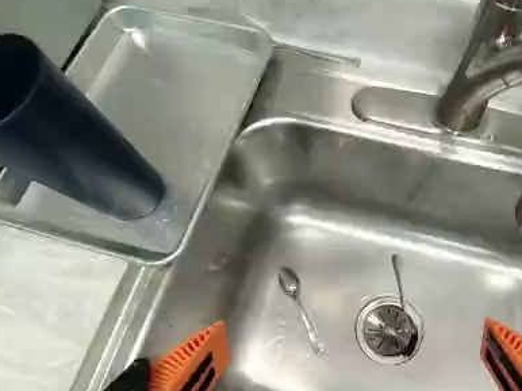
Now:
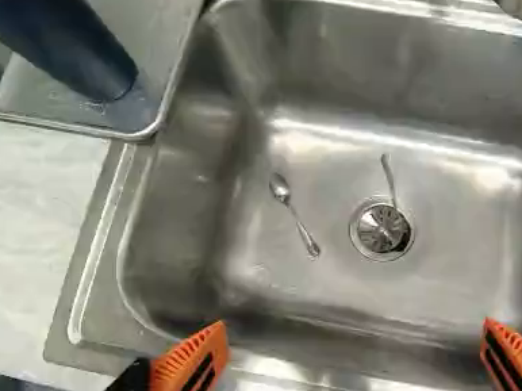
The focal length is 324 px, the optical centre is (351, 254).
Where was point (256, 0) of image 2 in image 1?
[284, 126]
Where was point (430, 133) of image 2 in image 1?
[441, 239]
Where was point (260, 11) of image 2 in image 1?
[287, 133]
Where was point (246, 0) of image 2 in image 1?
[275, 126]
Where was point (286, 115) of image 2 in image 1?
[301, 213]
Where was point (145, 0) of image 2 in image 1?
[179, 120]
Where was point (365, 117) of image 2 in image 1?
[379, 219]
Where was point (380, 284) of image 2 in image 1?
out of view
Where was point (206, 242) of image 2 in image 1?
hidden
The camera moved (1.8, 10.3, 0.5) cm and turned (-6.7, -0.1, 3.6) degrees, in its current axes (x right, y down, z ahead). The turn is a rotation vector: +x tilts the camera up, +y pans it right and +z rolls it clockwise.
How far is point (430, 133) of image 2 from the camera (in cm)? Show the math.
In image 1: (441, 239)
Lens distortion: small
With the camera's turn undone = (441, 239) rotated by (6.7, 0.1, -3.6) degrees = (440, 195)
Shift in y = 195 - 133 = 62 px
Pixels from centre = 195 - 254 = -59 px
Depth = (focal length · move down - pixels from centre · move ahead) / shift = (324 · 10.3 - (-59) · 0.5) / 62 = (3337.2 - (-29.5)) / 62 = 3366.7 / 62 = 54.3 cm
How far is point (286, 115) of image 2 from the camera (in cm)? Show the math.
In image 1: (301, 213)
Lens distortion: small
With the camera's turn undone = (301, 213) rotated by (6.7, 0.1, -3.6) degrees = (297, 177)
Shift in y = 177 - 115 = 62 px
Pixels from centre = 177 - 254 = -77 px
Depth = (focal length · move down - pixels from centre · move ahead) / shift = (324 · 10.3 - (-77) · 0.5) / 62 = (3337.2 - (-38.5)) / 62 = 3375.7 / 62 = 54.4 cm
